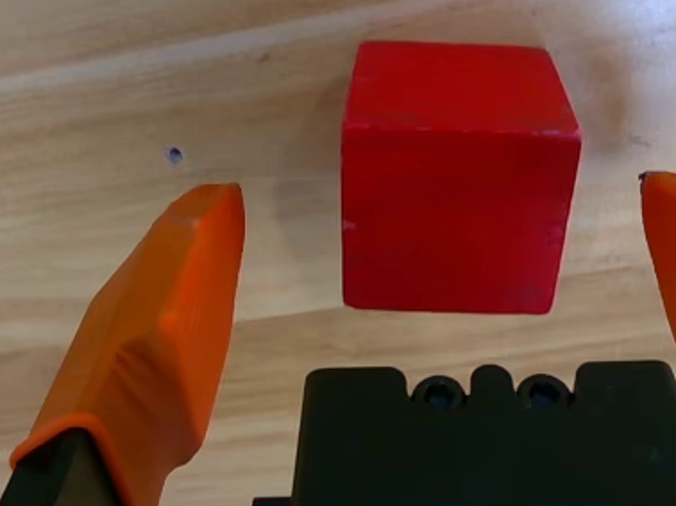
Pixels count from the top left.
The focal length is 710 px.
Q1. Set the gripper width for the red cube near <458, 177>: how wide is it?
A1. About 3.9 centimetres.

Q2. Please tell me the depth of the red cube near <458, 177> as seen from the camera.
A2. About 11.8 centimetres.

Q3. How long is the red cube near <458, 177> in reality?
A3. About 5.5 centimetres.

